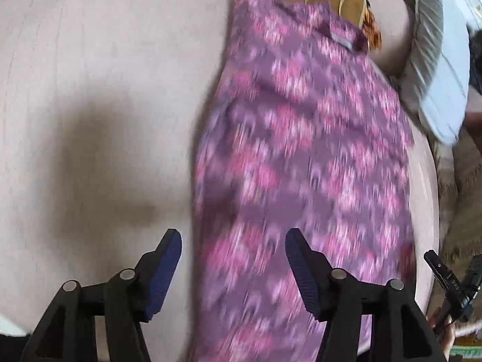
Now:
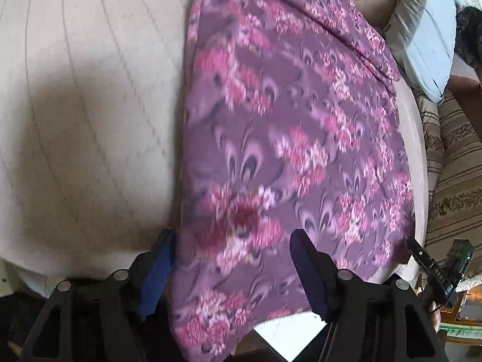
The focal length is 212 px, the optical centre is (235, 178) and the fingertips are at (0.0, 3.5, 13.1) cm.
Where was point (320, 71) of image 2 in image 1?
[327, 189]
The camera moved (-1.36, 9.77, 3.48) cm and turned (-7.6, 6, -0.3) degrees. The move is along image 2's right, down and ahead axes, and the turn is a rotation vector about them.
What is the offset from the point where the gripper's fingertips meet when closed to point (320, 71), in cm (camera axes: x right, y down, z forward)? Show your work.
Match in image 1: (327, 189)
Lens distortion: too large to triangulate
Estimated depth ≈ 19.2 cm
Right of the camera ≈ 9.1 cm
Down from the camera ≈ -11.3 cm
From the fingertips = (right, down, depth) - fingertips = (9.1, -11.3, 19.2) - (0.0, 3.5, 13.1) = (9.1, -14.8, 6.1) cm
Would the fingertips close on that exact spot? no
